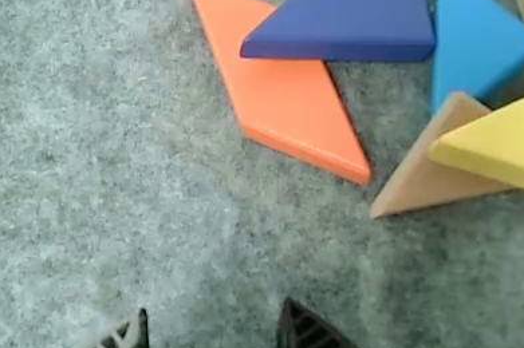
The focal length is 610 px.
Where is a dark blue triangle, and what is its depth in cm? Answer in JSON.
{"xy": [354, 8], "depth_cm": 14.2}
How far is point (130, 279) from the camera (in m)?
0.14
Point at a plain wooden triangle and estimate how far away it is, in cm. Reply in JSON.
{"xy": [428, 170], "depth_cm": 13.2}
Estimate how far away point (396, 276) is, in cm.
13.7
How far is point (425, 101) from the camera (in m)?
0.14
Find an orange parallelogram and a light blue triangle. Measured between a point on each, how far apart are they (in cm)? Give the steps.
Orange parallelogram: at (280, 102), depth ≈ 14.4 cm
Light blue triangle: at (475, 42), depth ≈ 13.8 cm
Difference across the image ≈ 4.5 cm
Depth difference = 14.4 - 13.8 = 0.6 cm
Total distance = √(difference across the image² + depth difference²) = √(4.5² + 0.6²) = 4.5 cm
